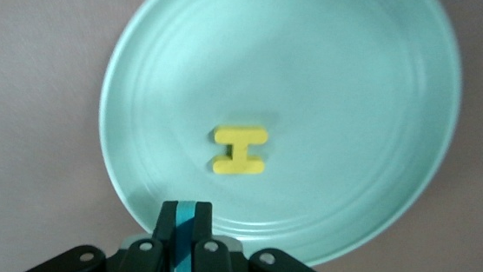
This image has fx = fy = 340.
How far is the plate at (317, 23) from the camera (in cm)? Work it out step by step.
Actual size ≈ 19.5 cm
Edge pixels: (112, 55), (455, 127)
Size in pixels = sqrt((455 - 112)^2 + (127 - 55)^2) = 350 px
Depth = focal length * actual size / size in pixels = 340 * 19.5 / 350 = 18.9 cm
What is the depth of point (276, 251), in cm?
11.2
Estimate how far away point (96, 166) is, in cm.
21.4
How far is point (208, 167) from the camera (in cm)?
21.6
